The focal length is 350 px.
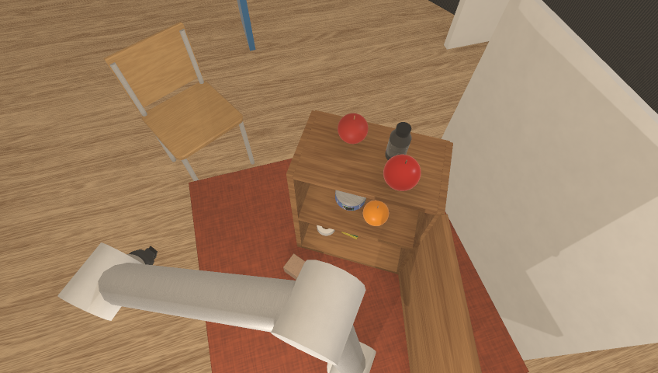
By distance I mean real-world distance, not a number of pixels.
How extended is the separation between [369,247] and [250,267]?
0.380 metres

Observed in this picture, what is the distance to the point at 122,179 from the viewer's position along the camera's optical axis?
2280 mm

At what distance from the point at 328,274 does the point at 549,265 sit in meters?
0.980

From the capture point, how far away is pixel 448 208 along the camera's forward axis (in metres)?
1.603

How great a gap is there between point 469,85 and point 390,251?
66.0 cm

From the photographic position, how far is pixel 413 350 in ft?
2.954

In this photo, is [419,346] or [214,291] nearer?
[214,291]

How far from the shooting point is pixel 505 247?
4.150 feet

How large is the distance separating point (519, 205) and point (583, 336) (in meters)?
0.413

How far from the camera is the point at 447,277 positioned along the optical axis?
664 millimetres

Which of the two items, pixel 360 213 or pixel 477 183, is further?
pixel 477 183

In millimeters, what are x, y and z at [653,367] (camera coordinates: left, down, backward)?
(-1689, 942, -1798)

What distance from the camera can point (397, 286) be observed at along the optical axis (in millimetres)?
1057

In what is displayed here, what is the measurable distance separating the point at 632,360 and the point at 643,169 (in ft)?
5.584

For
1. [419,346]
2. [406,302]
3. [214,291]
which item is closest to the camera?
[214,291]

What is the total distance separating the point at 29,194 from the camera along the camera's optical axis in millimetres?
2209

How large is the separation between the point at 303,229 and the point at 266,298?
0.641 meters

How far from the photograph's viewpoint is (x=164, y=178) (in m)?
2.294

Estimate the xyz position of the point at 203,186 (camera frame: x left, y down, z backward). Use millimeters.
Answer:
(440, -1, -1215)

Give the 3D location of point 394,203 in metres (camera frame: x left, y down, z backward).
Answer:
(-0.135, 0.034, -0.714)

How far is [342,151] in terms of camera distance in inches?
30.22

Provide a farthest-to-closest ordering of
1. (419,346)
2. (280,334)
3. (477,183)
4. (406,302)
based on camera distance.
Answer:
(477,183), (406,302), (419,346), (280,334)

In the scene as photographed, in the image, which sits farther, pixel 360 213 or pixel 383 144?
pixel 360 213
